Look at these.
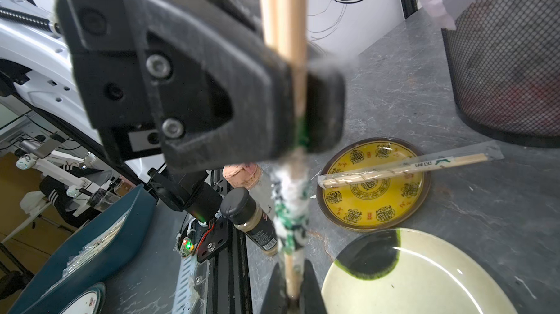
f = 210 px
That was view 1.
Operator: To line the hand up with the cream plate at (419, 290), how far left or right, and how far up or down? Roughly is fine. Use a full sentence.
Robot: Aiming the tool tip at the cream plate at (419, 290) without moving forward requires 11 centimetres to the right and 10 centimetres down.
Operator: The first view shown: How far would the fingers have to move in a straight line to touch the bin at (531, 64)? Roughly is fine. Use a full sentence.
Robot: The bin at (531, 64) is located 25 centimetres from the end effector's fingertips.
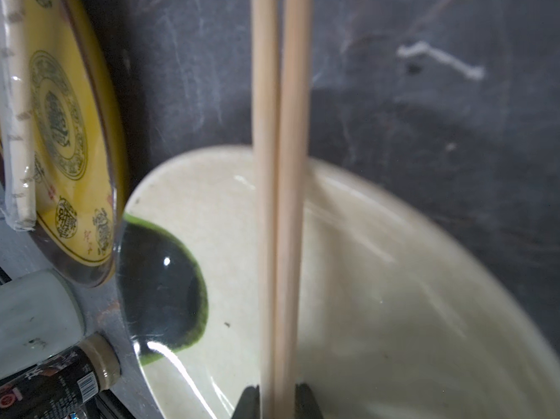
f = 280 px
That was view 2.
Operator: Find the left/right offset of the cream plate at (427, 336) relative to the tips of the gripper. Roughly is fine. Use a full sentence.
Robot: To line the gripper up with the cream plate at (427, 336), it needs to move 3 centimetres to the right.
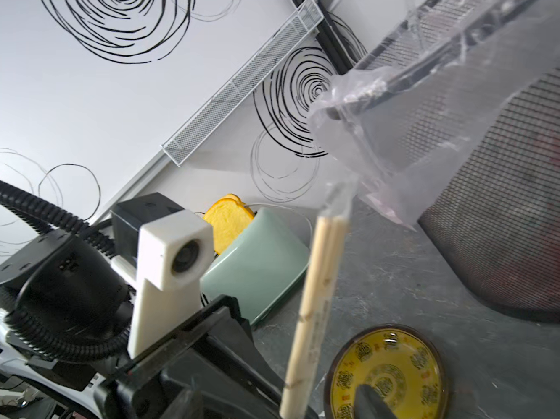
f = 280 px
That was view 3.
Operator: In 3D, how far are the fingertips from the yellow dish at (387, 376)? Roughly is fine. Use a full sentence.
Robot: Right now, the yellow dish at (387, 376) is 29 centimetres from the gripper tips.
